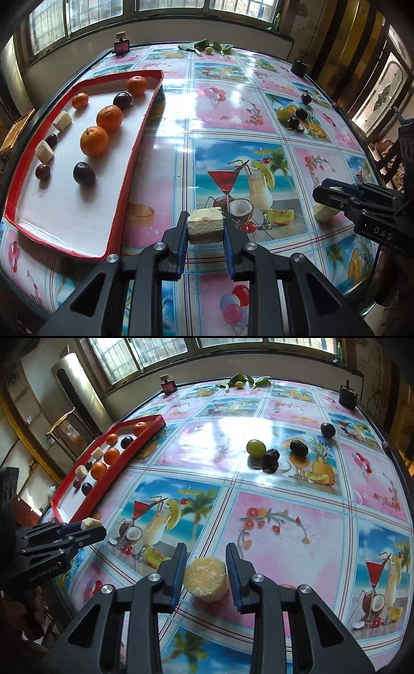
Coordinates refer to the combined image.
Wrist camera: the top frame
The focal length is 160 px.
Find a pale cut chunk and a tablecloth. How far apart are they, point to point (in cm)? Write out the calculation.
Pale cut chunk: at (205, 227), depth: about 10.3 cm
Tablecloth: at (233, 108), depth: about 24.1 cm
Offset across the image: about 14.9 cm
Depth offset = 24.1 - 10.3 = 13.8 cm
Distance = sqrt(offset across the image^2 + depth offset^2) = sqrt(14.9^2 + 13.8^2) = 20.3 cm
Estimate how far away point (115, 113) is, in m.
0.167
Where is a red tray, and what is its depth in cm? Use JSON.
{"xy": [124, 186], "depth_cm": 12.1}
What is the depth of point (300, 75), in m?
0.434
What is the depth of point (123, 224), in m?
0.122
